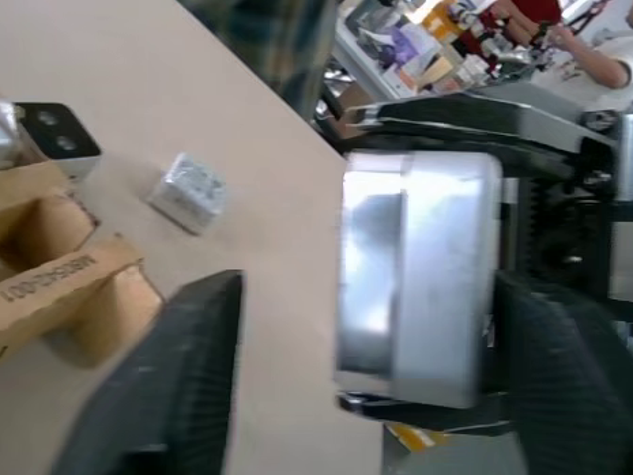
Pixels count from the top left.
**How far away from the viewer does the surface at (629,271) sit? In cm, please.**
12.7 centimeters

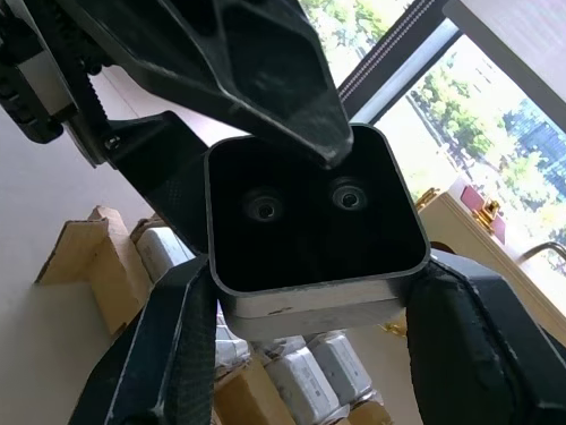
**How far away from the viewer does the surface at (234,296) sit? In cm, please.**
8.6 centimeters

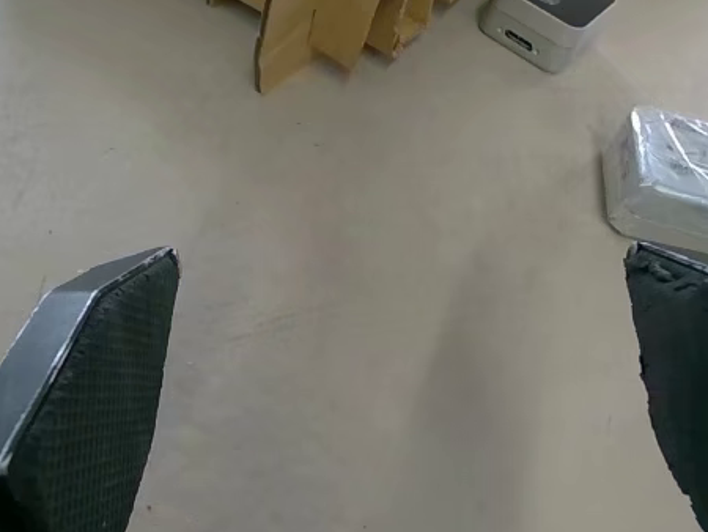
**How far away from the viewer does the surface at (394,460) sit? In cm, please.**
14.9 centimeters

